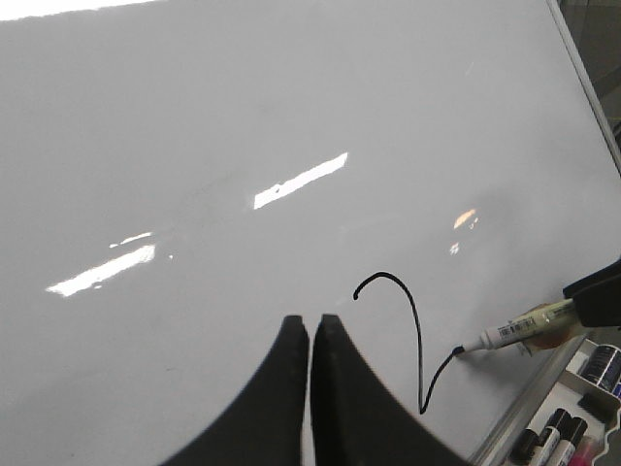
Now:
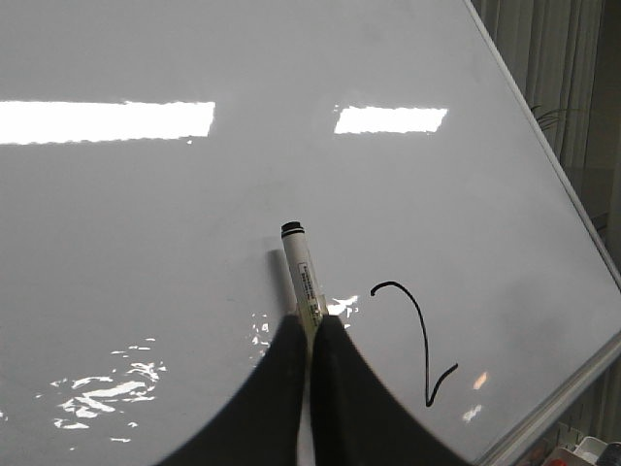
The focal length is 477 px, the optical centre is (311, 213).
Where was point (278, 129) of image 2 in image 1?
[218, 88]
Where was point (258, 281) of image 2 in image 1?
[205, 326]
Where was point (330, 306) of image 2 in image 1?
hidden
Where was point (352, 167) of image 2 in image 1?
[325, 121]
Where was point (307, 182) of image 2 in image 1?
[264, 161]
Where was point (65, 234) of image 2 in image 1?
out of view
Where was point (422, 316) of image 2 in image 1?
[414, 304]
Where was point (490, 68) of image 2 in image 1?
out of view
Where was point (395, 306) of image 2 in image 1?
[383, 302]
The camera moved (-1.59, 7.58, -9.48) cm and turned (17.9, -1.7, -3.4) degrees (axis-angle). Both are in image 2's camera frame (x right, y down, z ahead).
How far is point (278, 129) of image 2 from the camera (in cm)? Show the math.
Match in image 1: (218, 88)
Lens distortion: small
Without the rotation = (218, 88) rotated by (-17.9, 1.7, 3.4) degrees = (238, 235)
Disparity in y = 235 - 129 = 106 px
Pixels from centre = 235 - 213 = 22 px
Depth = (focal length * move down - pixels from centre * move ahead) / disparity = (477 * 7.58 - 22 * (-9.48)) / 106 = (3615.66 - (-208.56)) / 106 = 3824.22 / 106 = 36.1 cm
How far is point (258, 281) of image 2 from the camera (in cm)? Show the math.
Match in image 1: (205, 326)
Lens distortion: small
Without the rotation = (205, 326) rotated by (-17.9, 1.7, 3.4) degrees = (195, 493)
Disparity in y = 493 - 281 = 212 px
Pixels from centre = 493 - 213 = 280 px
Depth = (focal length * move down - pixels from centre * move ahead) / disparity = (477 * 7.58 - 280 * (-9.48)) / 212 = (3615.66 - (-2654.4)) / 212 = 6270.06 / 212 = 29.6 cm
